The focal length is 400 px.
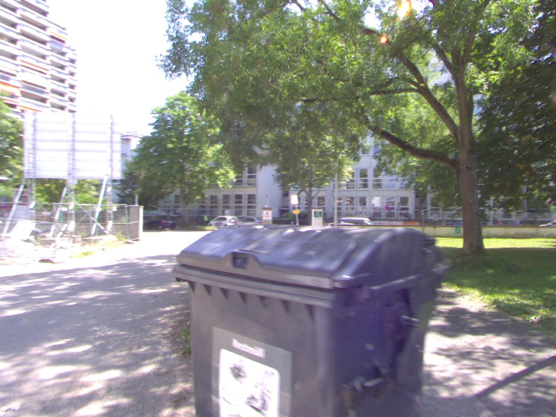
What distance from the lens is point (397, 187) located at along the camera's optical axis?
52812mm

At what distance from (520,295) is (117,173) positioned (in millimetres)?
21526

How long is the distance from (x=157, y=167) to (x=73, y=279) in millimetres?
31556

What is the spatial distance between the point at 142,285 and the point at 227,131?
4.56 m

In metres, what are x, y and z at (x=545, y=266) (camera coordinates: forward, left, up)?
(9.76, -6.74, -1.39)

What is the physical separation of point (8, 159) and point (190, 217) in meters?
27.3

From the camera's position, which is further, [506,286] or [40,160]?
[40,160]

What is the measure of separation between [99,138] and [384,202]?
128ft

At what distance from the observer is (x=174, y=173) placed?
46.4m

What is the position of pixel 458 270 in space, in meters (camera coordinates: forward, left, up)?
(9.58, -4.42, -1.45)

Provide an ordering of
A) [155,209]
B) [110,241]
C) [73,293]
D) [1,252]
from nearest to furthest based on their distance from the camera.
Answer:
[73,293], [1,252], [110,241], [155,209]

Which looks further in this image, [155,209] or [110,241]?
[155,209]

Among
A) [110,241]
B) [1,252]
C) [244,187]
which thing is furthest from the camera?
[244,187]

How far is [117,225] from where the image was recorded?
23393mm

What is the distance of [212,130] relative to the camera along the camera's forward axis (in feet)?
36.5

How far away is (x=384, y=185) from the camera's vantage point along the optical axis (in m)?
53.5

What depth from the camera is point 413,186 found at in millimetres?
54074

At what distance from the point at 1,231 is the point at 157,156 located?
1904 cm

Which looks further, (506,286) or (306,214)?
(306,214)

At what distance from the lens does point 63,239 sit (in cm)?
2088

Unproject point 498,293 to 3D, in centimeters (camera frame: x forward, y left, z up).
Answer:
(638, -361, -134)

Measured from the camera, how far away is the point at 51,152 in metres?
23.0

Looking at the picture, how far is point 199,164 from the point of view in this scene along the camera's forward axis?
41102 millimetres
